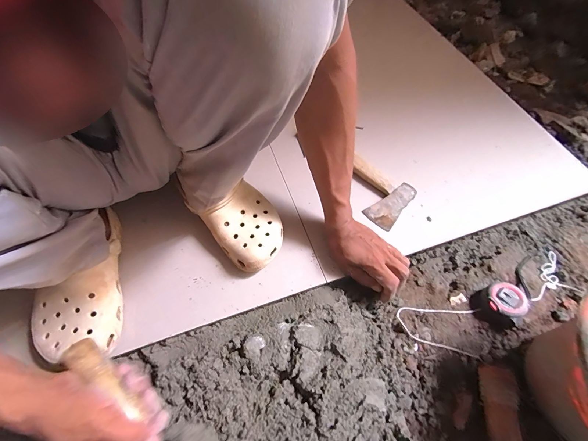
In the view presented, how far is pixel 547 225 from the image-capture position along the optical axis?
532 mm

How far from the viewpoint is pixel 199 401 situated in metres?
0.366

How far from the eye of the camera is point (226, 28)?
136 mm

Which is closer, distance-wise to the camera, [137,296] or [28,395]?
[28,395]

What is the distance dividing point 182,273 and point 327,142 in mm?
306

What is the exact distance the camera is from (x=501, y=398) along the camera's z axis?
1.259 ft

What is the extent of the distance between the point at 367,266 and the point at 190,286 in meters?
0.276

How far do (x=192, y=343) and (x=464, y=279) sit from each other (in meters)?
0.470

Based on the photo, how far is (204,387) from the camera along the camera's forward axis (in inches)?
14.71

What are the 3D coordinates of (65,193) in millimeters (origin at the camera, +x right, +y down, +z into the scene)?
(-251, -30, 307)

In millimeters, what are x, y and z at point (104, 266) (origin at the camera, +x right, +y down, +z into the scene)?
(-273, 67, 401)

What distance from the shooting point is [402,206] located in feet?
1.661

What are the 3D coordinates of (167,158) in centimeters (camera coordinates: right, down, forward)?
(-15.2, -7.5, 33.3)

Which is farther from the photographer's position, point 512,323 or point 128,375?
point 512,323

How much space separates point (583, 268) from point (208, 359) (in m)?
0.647

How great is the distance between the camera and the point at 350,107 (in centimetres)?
33.0

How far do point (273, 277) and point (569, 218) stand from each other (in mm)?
579

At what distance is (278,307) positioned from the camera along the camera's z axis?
17.44 inches

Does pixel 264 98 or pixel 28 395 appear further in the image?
pixel 28 395

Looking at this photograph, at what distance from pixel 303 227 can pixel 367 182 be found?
0.522ft

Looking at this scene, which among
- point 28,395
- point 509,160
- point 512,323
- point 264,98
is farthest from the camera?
point 509,160

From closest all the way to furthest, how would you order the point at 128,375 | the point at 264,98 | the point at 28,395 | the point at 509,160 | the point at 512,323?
the point at 264,98, the point at 28,395, the point at 128,375, the point at 512,323, the point at 509,160

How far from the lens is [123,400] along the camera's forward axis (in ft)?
1.001
